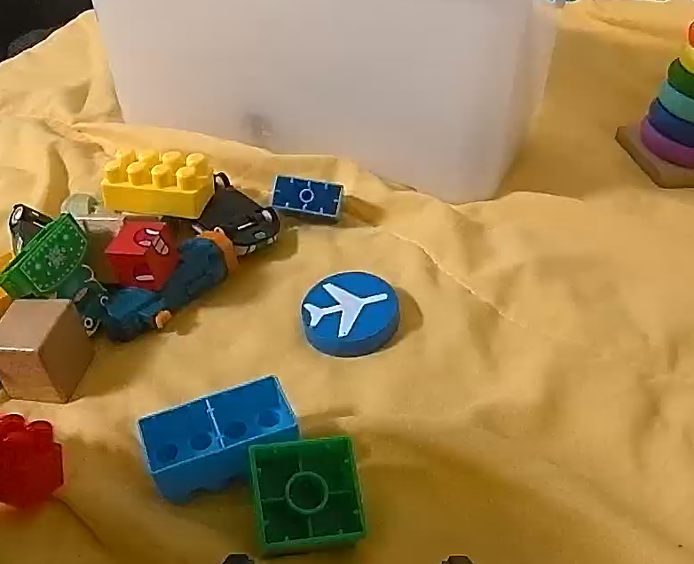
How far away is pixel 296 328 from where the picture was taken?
0.261 metres

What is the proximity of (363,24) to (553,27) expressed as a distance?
12.7 cm

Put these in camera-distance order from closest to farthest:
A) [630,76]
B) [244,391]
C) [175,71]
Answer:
[244,391]
[175,71]
[630,76]

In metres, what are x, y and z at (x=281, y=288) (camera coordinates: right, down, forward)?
(-0.027, 0.002, 0.276)

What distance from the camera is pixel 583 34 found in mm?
479

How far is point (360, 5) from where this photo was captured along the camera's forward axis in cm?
27.7

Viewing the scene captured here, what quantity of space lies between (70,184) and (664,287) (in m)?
0.299

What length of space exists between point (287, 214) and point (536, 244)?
4.46 inches

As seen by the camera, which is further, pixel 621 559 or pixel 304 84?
pixel 304 84

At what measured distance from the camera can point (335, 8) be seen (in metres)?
0.282

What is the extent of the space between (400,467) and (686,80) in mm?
287

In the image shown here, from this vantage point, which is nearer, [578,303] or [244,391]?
[244,391]

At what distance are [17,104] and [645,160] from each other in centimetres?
41.4

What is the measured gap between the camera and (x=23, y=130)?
0.380 metres

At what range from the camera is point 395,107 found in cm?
30.7

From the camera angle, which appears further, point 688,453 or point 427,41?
point 427,41

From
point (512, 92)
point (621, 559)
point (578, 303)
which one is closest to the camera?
point (621, 559)

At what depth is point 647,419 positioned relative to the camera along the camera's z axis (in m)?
0.222

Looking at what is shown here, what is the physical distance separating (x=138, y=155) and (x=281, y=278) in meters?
0.090

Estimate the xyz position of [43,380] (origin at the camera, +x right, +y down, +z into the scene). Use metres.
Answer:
(-0.111, 0.032, 0.222)

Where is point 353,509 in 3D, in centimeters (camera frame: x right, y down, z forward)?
(0.2, 6.4, 18.0)

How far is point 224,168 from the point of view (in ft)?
1.086

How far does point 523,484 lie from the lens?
200mm
